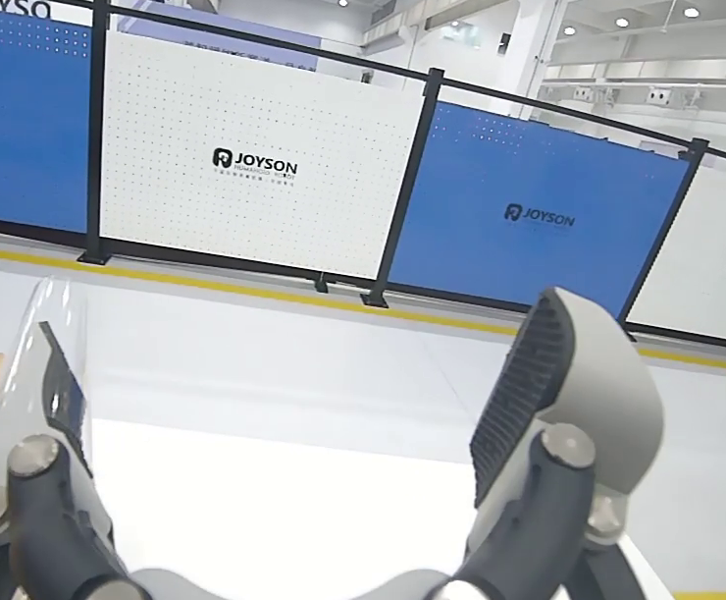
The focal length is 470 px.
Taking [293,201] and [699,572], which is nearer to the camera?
[699,572]

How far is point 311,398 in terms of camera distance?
1.596 metres

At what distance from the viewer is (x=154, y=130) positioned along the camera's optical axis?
6.788ft

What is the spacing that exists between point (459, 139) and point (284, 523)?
220.0cm

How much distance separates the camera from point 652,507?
5.070 ft

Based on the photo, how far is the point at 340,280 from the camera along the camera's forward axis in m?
2.560

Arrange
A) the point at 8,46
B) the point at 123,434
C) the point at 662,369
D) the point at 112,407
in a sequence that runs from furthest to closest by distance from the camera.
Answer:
the point at 662,369 > the point at 8,46 > the point at 112,407 > the point at 123,434

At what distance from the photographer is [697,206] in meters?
2.579

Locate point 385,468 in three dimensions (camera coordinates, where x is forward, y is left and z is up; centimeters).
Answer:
(47.6, -1.9, -16.9)

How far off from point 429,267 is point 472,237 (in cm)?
27.5

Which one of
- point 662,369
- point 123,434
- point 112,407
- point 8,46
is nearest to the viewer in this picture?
point 123,434

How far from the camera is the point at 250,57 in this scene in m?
2.009

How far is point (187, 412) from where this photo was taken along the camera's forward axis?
1.387m

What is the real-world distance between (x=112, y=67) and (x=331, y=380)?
1656 mm

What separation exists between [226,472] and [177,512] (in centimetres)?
5.6

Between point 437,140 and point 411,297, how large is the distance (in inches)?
33.01

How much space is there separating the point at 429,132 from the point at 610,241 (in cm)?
118.3

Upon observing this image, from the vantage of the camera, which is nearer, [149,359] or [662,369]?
[149,359]

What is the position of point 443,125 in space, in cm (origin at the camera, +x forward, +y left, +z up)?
(227.1, -38.1, 80.9)

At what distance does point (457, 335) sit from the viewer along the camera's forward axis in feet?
7.529

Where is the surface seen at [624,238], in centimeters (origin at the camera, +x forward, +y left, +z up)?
(265.9, -140.0, 31.1)

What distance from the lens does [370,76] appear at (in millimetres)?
2131

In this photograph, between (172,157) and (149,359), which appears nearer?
(149,359)
